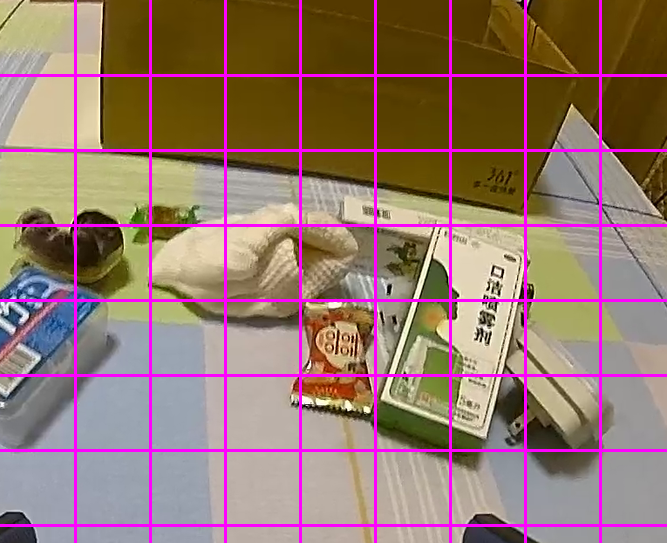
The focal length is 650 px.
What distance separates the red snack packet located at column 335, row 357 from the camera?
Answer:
Approximately 13.1in
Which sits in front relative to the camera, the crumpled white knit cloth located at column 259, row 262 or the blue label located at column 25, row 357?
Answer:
The blue label
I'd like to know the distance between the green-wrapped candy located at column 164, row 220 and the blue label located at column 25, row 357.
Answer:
Approximately 5.8in
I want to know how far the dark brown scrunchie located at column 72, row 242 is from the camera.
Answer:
Approximately 12.7in
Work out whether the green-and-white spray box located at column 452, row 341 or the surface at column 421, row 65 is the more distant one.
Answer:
The surface at column 421, row 65
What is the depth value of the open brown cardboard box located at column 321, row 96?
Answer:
Approximately 17.4in
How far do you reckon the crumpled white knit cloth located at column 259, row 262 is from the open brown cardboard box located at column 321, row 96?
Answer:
Approximately 6.2in
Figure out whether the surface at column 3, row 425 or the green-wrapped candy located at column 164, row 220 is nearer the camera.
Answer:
The surface at column 3, row 425
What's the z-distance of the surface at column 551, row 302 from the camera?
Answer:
Approximately 17.5in
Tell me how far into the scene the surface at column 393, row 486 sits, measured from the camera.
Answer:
Approximately 11.8in
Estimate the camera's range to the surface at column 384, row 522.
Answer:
Approximately 11.2in
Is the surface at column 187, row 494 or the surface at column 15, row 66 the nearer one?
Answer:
The surface at column 187, row 494
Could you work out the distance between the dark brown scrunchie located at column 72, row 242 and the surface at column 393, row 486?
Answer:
Approximately 8.1in
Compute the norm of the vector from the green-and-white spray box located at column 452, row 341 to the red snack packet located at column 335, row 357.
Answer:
Approximately 2.4in
